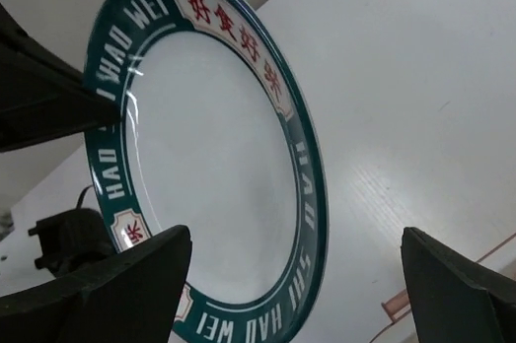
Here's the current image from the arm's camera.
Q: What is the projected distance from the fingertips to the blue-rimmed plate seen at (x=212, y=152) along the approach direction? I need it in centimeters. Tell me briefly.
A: Close to 6.2 centimetres.
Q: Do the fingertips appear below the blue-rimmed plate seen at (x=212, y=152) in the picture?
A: Yes.
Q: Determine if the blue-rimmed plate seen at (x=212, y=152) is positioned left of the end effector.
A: Yes
